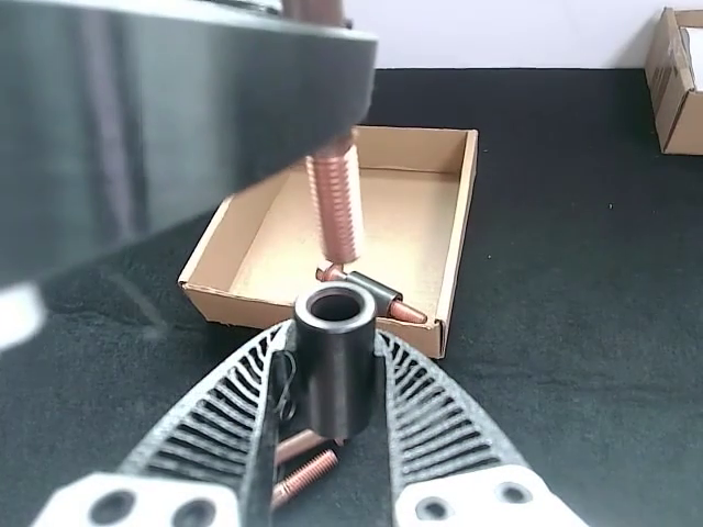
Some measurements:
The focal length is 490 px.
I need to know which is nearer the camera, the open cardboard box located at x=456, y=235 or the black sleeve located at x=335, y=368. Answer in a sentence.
Comparing how far the open cardboard box located at x=456, y=235 and the black sleeve located at x=335, y=368 are from the camera, the nearer is the black sleeve.
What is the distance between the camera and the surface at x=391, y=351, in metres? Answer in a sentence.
From the viewpoint of this photo, the surface at x=391, y=351 is 0.120 metres away.
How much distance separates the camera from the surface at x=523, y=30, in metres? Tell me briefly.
The depth of the surface at x=523, y=30 is 0.427 metres.
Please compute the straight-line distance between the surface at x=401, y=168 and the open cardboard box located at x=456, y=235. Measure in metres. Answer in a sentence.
The vector from the surface at x=401, y=168 to the open cardboard box located at x=456, y=235 has a length of 0.119 metres.
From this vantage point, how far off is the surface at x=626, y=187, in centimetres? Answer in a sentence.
The distance from the camera to the surface at x=626, y=187 is 34.1 centimetres.
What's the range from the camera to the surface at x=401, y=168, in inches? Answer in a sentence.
In camera coordinates, the surface at x=401, y=168 has a depth of 15.2 inches.
